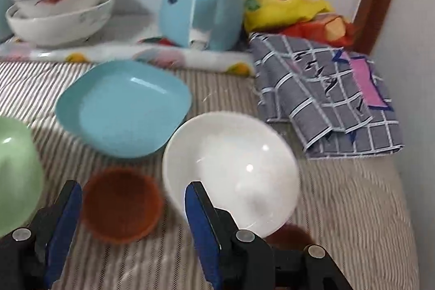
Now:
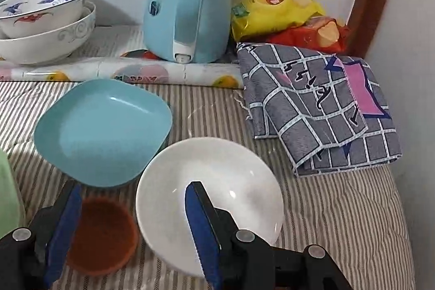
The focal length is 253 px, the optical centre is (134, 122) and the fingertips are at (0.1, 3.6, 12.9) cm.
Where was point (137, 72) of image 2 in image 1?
[154, 56]
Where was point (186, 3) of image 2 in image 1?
out of view
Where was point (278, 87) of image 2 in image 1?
[290, 73]
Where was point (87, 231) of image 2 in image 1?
[109, 200]
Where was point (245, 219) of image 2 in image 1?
[261, 193]
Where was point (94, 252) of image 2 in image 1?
[117, 221]
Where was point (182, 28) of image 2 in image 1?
[199, 17]
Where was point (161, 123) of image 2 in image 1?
[179, 104]
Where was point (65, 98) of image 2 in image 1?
[83, 79]
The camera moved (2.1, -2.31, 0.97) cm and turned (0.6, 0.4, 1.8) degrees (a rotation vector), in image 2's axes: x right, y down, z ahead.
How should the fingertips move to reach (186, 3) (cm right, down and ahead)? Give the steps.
Match in image 1: out of view, so can't triangulate
Depth ≈ 26.1 cm
Right of the camera ≈ 5.9 cm
Down from the camera ≈ -13.5 cm
Offset = (right, down, depth) - fingertips = (5.9, -13.5, 26.1) - (0.1, 3.6, 12.9) = (5.8, -17.1, 13.2) cm
Between the fingers? no
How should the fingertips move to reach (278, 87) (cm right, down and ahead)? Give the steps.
Match in image 1: (290, 73)
Lens distortion: too large to triangulate
Depth ≈ 25.8 cm
Right of the camera ≈ 16.9 cm
Down from the camera ≈ -4.1 cm
Offset = (right, down, depth) - fingertips = (16.9, -4.1, 25.8) - (0.1, 3.6, 12.9) = (16.8, -7.7, 12.9) cm
Between the fingers? no
